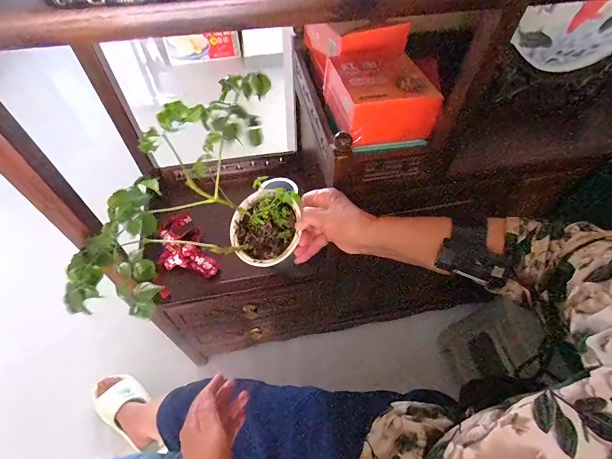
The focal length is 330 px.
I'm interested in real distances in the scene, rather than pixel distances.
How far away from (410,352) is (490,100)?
0.726 metres

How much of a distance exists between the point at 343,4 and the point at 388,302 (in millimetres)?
787

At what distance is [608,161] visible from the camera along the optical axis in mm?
529

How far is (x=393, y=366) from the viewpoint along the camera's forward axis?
1.042m

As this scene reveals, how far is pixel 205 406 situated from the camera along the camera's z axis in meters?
0.391

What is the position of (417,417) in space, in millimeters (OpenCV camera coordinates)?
(127, 214, 380)

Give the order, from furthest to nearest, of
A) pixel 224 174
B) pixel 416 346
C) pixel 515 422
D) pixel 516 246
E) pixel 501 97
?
pixel 416 346 → pixel 224 174 → pixel 501 97 → pixel 516 246 → pixel 515 422

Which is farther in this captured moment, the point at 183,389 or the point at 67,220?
the point at 183,389

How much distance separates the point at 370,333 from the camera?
41.17 inches

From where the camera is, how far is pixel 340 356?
1.081 m

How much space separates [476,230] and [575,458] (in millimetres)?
230

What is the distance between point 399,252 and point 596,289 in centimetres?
18.1

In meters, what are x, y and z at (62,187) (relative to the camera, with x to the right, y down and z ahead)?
(-0.285, -0.049, 0.391)

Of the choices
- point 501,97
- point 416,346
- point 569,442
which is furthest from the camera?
point 416,346

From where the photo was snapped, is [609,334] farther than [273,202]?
No

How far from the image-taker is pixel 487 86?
0.634 metres

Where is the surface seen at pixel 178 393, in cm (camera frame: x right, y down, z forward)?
(-24.7, 31.8, 64.8)

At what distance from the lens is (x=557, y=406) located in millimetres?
208

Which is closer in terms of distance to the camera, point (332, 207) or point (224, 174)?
point (332, 207)

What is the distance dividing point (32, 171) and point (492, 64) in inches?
27.89

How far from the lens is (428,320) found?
0.957 meters

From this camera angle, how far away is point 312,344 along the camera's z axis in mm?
1086

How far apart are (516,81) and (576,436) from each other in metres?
0.621
